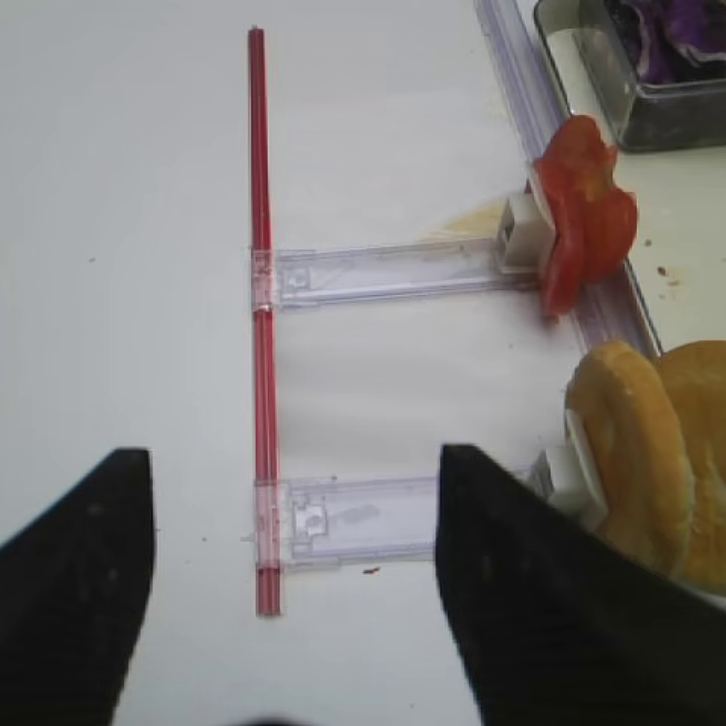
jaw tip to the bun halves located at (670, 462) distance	167 millimeters
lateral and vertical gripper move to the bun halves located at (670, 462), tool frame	121 millimeters right / 56 millimeters down
